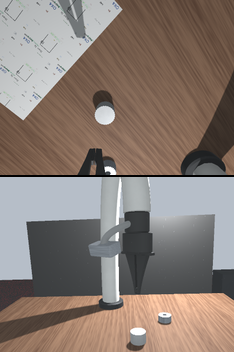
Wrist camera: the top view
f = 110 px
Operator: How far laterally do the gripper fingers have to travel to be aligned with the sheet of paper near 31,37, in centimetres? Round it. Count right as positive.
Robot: -13
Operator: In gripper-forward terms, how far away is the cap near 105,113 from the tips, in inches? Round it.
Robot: 4
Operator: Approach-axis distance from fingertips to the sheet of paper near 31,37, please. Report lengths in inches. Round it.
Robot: 5
